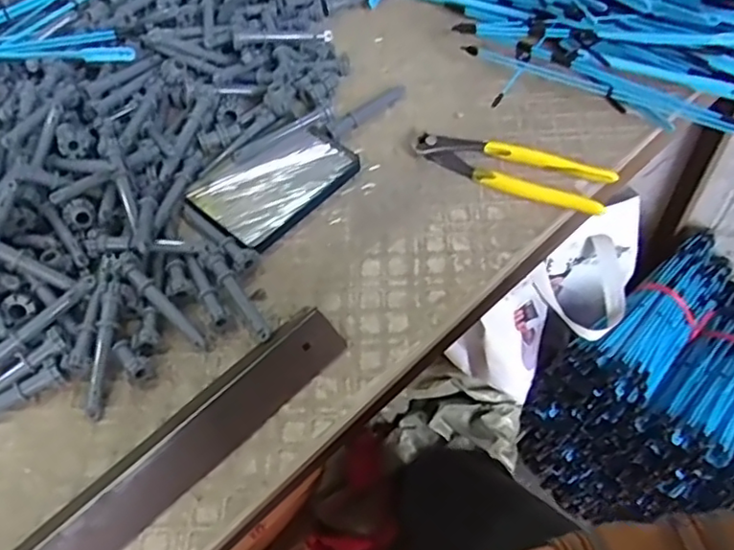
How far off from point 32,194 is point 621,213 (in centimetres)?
65.4

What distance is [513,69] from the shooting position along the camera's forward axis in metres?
0.57

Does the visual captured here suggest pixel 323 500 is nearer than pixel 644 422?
No

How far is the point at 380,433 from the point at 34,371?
2.384ft

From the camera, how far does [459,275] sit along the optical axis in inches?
18.73

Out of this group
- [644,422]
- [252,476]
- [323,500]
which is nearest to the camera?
[252,476]

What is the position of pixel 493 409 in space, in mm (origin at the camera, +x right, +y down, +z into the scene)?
(200, 212, 993)

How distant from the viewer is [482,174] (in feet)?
1.69

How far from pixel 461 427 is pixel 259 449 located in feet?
2.15

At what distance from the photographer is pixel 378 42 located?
648mm

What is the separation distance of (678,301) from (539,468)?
1.282ft

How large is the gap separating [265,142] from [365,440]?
26.53 inches

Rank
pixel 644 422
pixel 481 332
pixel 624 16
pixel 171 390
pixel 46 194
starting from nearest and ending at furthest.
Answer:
pixel 171 390
pixel 46 194
pixel 624 16
pixel 644 422
pixel 481 332

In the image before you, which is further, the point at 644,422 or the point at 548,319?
the point at 548,319

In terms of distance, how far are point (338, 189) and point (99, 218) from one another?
0.644 feet

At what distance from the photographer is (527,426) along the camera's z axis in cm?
103.4

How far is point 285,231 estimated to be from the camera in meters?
0.52

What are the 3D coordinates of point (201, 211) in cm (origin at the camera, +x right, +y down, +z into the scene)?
(-13.7, -5.3, 52.3)

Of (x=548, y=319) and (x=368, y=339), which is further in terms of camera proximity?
(x=548, y=319)

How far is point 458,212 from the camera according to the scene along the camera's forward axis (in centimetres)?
51.2

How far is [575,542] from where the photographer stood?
0.40 m

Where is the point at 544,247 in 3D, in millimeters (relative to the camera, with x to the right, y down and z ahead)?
(144, -22, 510)

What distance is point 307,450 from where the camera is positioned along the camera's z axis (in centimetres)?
41.2
